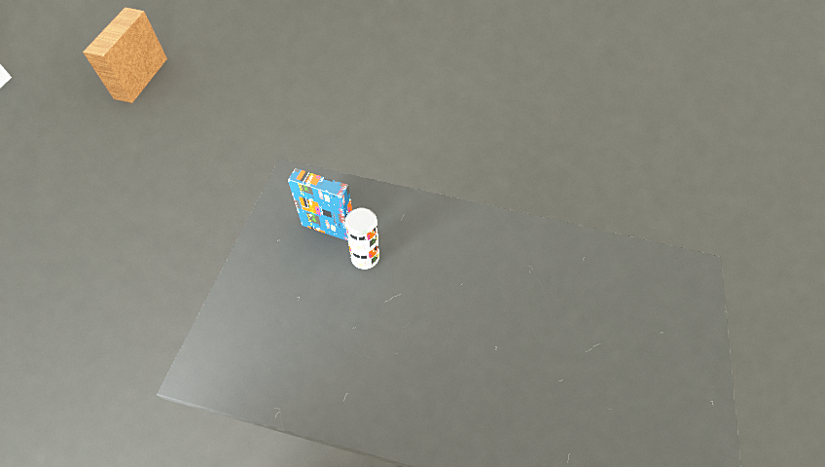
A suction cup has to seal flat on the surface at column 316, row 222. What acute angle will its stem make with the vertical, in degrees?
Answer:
90°.
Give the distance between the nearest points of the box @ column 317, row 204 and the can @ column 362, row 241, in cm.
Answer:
2.2 cm.
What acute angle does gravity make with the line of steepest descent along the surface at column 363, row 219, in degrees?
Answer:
90°.
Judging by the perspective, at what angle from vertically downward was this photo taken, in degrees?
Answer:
31°.
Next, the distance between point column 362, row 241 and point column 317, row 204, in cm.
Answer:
11.7 cm.
